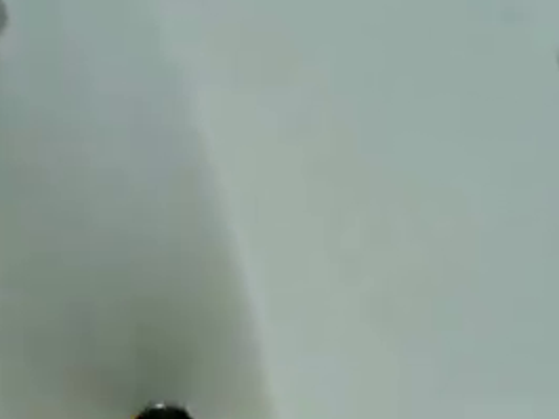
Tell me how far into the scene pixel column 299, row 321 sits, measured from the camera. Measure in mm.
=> About 138 mm.
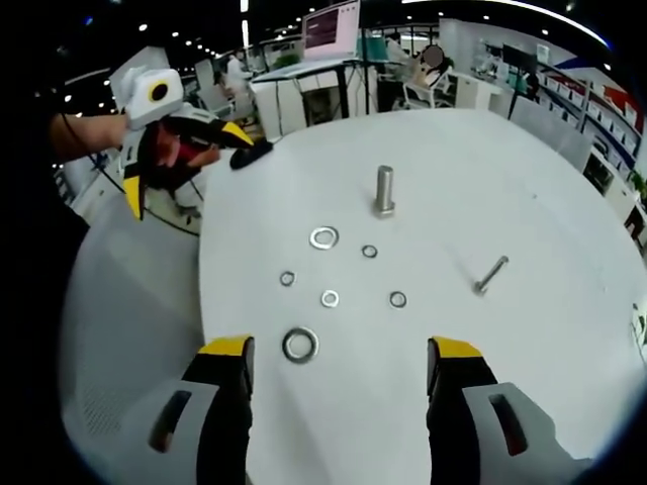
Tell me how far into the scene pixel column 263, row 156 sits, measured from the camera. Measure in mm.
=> About 431 mm.
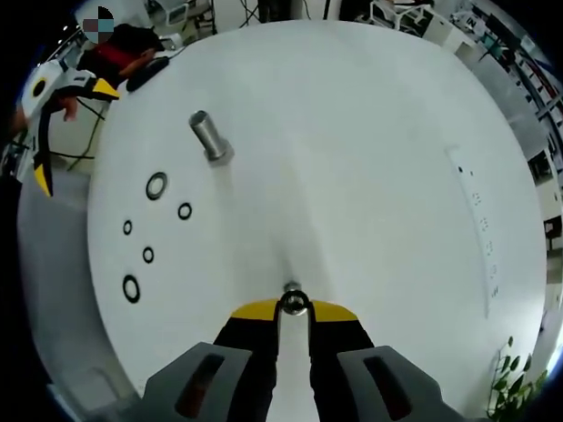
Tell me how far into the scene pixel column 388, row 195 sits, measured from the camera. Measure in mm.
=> About 185 mm.
